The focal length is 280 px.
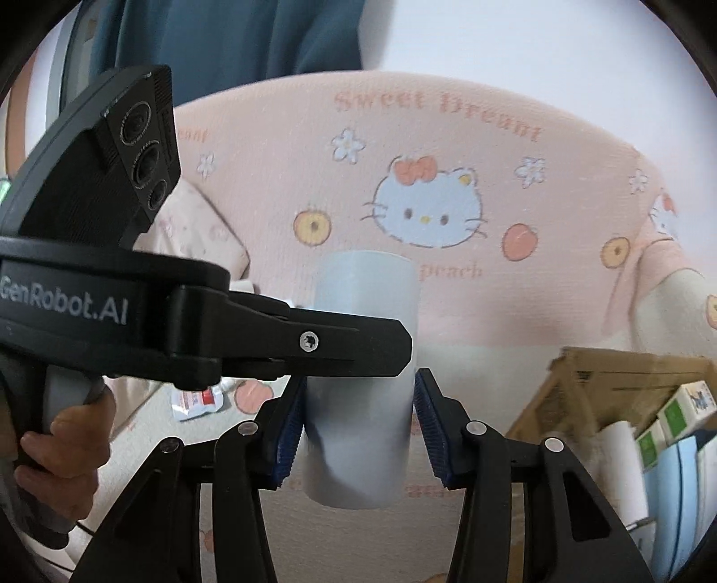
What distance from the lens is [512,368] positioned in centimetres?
30.5

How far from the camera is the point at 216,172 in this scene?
15.67 inches

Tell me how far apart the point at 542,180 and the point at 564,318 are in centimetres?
23.2

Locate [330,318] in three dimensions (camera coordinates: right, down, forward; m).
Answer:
(-0.008, 0.005, 0.086)

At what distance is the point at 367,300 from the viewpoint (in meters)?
0.105

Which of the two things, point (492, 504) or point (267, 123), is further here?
point (267, 123)

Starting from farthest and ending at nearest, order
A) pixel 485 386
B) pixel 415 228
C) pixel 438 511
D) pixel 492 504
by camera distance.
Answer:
pixel 415 228
pixel 485 386
pixel 438 511
pixel 492 504

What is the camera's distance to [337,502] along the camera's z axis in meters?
0.097

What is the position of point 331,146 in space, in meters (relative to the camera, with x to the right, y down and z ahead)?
(-0.038, -0.233, 0.368)

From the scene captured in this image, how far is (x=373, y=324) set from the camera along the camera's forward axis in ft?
0.298

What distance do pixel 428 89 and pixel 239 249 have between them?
1.325 ft

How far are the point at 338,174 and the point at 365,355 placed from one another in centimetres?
36.4

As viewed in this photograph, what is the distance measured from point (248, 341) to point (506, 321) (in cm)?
40.6

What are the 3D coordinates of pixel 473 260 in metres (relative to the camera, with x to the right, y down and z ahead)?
(0.180, -0.063, 0.398)

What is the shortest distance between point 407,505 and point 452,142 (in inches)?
17.77

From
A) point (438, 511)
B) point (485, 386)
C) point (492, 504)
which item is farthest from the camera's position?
point (485, 386)

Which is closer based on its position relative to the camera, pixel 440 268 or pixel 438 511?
pixel 438 511

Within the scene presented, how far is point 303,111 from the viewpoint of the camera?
34.4 centimetres

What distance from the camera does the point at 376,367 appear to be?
0.300 ft

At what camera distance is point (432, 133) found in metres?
0.345

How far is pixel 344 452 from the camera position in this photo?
0.324 feet

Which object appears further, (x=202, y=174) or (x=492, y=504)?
(x=202, y=174)

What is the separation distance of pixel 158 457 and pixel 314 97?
0.451 metres
